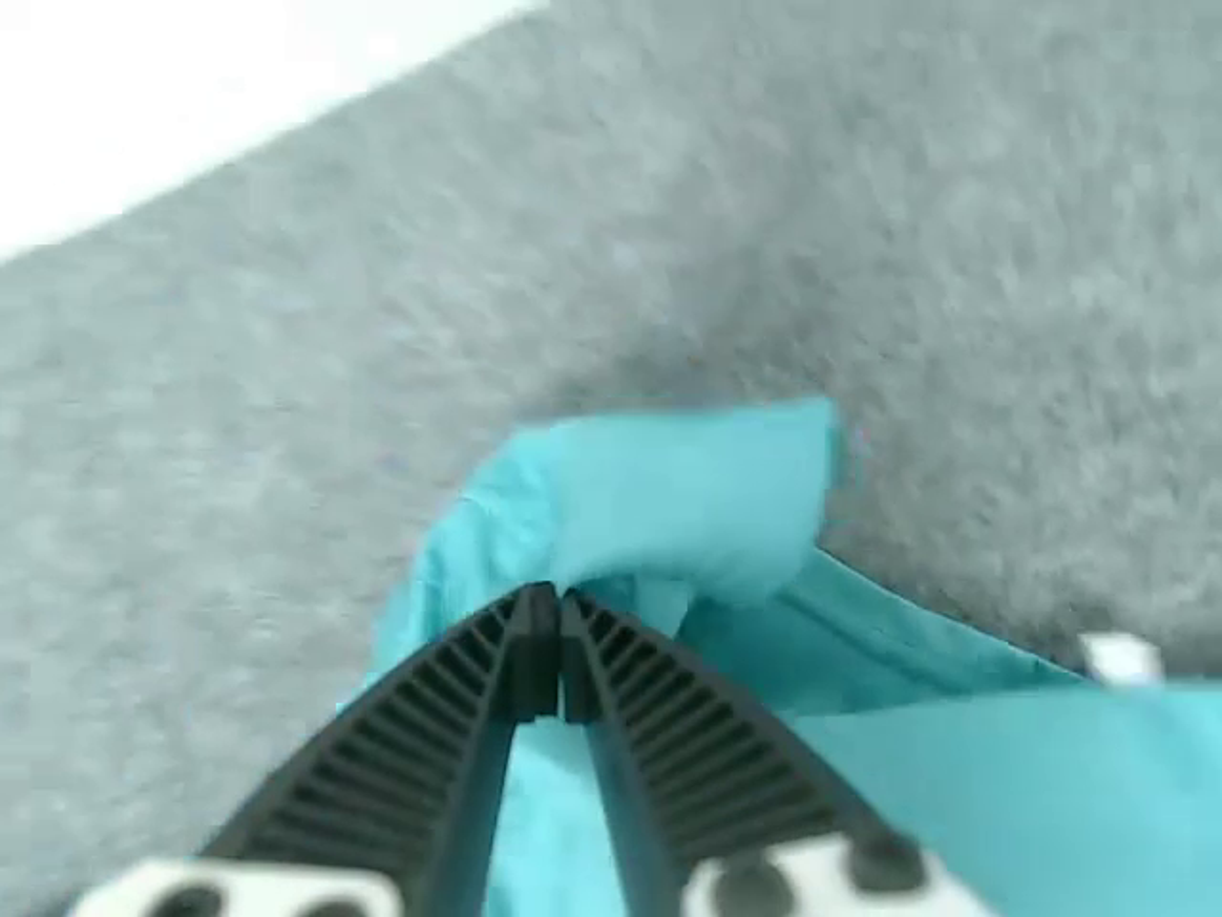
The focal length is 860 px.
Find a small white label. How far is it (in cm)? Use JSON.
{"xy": [1119, 660], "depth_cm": 22.0}
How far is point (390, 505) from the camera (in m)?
0.264
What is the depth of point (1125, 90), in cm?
25.4
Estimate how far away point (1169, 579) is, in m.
0.225
